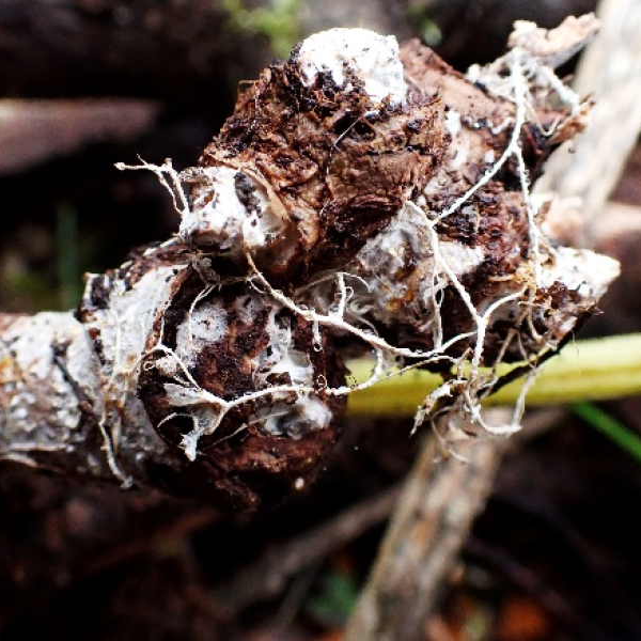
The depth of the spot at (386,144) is 7 centimetres.
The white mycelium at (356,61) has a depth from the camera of 7 centimetres.
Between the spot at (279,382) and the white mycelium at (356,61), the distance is 2 centimetres.
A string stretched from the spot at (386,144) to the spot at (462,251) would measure 1 centimetre.
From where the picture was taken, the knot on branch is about 8 centimetres away.
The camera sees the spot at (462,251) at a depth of 8 centimetres.
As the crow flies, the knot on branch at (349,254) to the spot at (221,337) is 1 centimetre.
